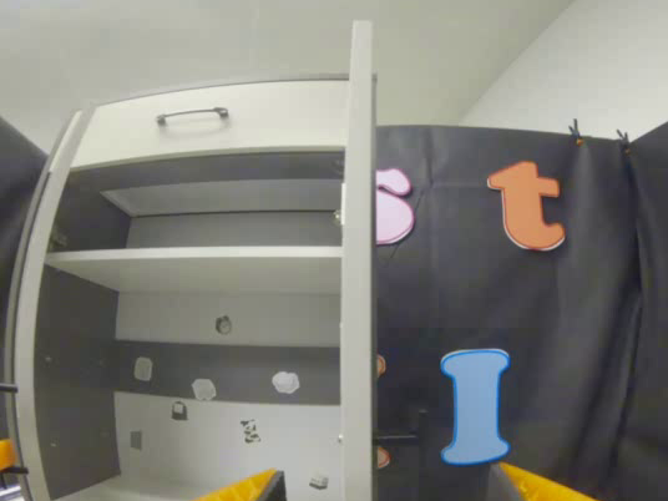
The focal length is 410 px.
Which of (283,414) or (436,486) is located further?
(436,486)

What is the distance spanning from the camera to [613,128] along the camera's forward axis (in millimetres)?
895

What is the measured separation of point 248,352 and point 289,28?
147.4cm

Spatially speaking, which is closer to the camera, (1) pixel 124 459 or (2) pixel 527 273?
(1) pixel 124 459

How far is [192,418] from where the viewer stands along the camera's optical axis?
0.489m

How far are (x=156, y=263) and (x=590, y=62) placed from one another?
1470mm

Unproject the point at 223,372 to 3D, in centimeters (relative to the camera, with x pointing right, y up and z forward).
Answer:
(-15.7, -18.5, 51.6)

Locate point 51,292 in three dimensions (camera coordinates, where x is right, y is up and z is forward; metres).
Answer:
(-0.348, -0.041, 0.399)

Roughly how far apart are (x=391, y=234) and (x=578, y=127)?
0.784 meters

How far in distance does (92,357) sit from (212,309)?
193 mm

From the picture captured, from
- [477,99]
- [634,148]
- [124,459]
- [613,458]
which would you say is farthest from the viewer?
[477,99]

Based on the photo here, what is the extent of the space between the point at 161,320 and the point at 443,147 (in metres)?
0.788

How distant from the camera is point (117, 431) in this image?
46.2 centimetres

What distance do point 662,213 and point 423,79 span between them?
150.4 centimetres

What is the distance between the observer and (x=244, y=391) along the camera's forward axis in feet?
1.657

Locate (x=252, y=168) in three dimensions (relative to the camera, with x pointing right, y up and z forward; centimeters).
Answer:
(-10.3, 11.8, 48.9)

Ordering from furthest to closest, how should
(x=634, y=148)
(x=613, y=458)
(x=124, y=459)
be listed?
(x=634, y=148) > (x=613, y=458) > (x=124, y=459)

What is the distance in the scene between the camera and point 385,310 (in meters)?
0.808

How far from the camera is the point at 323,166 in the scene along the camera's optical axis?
1.573 ft

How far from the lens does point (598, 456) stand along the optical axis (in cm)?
56.7

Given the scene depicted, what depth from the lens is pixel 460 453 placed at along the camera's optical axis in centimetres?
66.3

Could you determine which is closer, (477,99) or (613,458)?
(613,458)

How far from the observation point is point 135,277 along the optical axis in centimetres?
46.5
